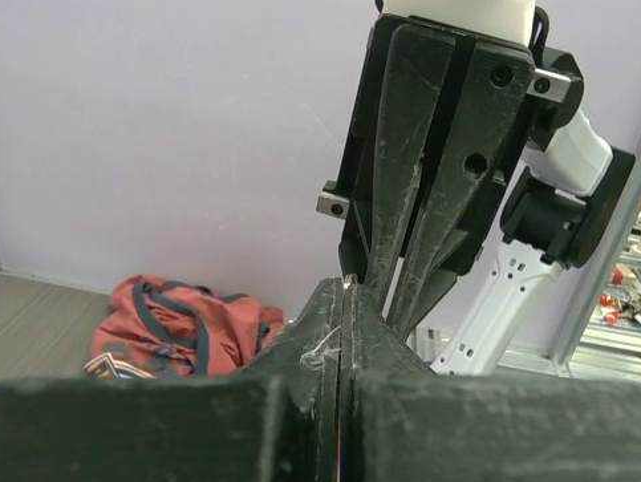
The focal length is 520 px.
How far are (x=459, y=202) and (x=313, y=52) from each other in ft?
1.91

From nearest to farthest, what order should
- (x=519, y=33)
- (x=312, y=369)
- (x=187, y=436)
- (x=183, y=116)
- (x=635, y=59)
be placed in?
(x=187, y=436) → (x=312, y=369) → (x=519, y=33) → (x=635, y=59) → (x=183, y=116)

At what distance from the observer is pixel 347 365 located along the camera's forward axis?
0.283 ft

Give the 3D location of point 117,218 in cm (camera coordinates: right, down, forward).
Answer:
(-33.6, -3.8, 87.6)

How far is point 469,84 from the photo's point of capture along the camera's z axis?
17.4 centimetres

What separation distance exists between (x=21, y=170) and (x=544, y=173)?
79.7 centimetres

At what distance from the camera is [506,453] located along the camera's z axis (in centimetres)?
3.2

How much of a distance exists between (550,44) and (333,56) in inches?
11.25

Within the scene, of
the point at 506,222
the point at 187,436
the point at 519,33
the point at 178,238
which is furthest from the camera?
the point at 178,238

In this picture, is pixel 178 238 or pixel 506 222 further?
pixel 178 238

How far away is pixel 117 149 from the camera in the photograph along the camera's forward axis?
818 millimetres

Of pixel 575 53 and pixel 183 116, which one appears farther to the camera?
pixel 183 116

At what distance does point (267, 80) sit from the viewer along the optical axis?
733 mm

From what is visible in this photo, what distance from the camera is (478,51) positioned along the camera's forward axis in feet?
0.56

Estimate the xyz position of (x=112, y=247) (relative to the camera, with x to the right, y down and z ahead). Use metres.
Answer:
(-0.355, 0.011, 0.904)

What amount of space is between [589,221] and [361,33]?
381mm

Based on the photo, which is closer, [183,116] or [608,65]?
[608,65]

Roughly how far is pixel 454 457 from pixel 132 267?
0.95m

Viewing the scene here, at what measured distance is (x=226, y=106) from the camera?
2.493 feet

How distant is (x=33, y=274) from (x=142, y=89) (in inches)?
16.49

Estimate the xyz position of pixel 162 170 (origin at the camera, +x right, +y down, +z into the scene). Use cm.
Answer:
(-24.6, -11.0, 82.3)

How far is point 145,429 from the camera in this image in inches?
1.33

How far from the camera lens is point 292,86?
2.401ft
